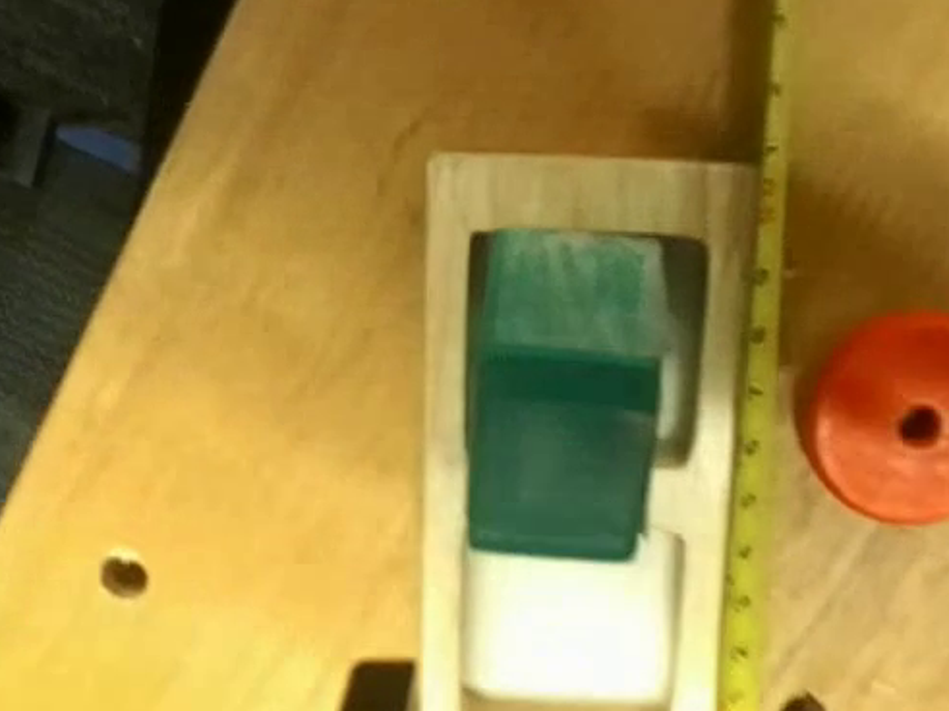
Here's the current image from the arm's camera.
Query: Planning a pinch grasp on the green block @ 571,321: how wide is it? Use a full sentence.
Result: The breadth of the green block @ 571,321 is about 29 millimeters.
Query: The green block @ 571,321 — how long is it? Use a full sentence.
Result: Tip to tip, the green block @ 571,321 measures about 51 millimeters.
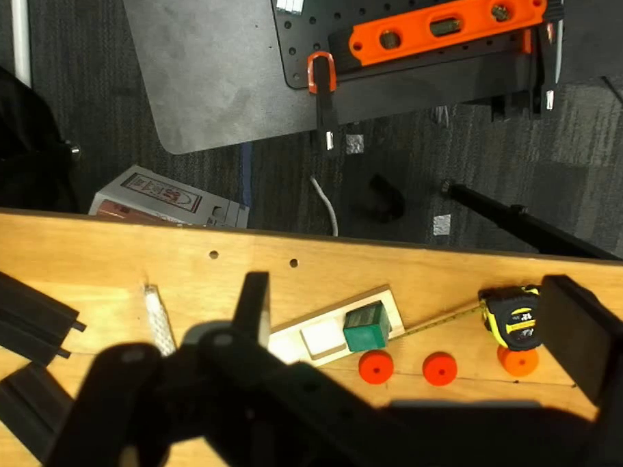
Query: Planning a pinch grasp on the orange level @ 505,10: how wide is it? Use a full sentence.
Result: The breadth of the orange level @ 505,10 is about 40 millimeters.
Query: The orange level @ 505,10 — how long is it? Use a full sentence.
Result: Tip to tip, the orange level @ 505,10 measures about 199 millimeters.
